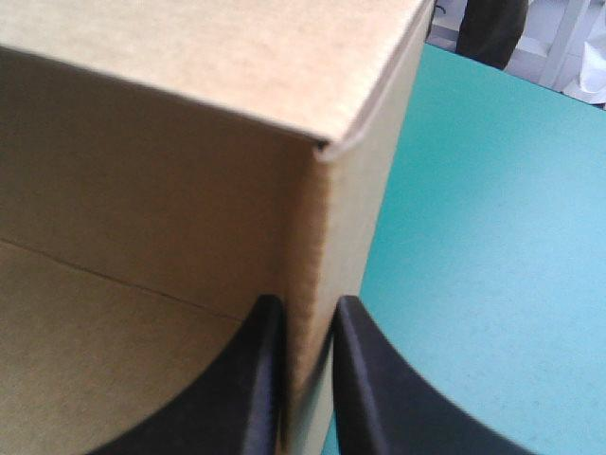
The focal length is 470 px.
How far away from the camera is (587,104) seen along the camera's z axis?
39.2cm

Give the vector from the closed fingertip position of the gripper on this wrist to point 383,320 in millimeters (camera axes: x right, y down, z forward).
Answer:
(44, 32, 140)

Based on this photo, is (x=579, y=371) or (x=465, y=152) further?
(x=465, y=152)

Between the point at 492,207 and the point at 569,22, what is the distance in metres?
0.664

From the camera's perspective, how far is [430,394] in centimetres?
7.6

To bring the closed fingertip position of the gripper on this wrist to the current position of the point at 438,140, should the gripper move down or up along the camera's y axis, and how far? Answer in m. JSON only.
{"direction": "up", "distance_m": 0.082}

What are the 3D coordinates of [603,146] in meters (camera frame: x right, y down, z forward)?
(0.228, -0.045, 0.357)

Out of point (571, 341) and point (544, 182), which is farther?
point (544, 182)

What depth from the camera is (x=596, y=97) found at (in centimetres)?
81.4

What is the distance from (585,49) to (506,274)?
2.293ft

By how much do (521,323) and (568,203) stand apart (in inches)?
4.21

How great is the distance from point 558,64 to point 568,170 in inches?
24.24

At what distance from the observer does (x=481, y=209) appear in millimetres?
315

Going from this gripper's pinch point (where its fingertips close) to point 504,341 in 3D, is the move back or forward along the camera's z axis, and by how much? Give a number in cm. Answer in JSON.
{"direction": "forward", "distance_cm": 13.1}

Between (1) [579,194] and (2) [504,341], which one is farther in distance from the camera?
(1) [579,194]

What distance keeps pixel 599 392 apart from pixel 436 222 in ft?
0.414

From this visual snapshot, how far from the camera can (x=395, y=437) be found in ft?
0.207

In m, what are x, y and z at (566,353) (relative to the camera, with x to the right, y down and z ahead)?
(0.139, 0.077, 0.248)

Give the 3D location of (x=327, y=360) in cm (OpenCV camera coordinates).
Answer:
(0.7, 4.3, 12.9)

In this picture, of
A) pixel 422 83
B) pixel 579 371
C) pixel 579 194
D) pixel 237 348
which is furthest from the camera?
pixel 422 83

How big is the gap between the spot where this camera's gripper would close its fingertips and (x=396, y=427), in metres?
0.058

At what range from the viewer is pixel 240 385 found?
0.078 metres

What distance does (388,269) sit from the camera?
28.5 cm

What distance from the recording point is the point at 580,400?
23.2 centimetres

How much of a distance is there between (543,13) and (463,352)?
33.32 inches

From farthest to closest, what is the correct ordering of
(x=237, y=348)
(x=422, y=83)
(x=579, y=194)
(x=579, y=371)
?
(x=422, y=83) > (x=579, y=194) > (x=579, y=371) > (x=237, y=348)

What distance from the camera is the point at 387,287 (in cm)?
27.6
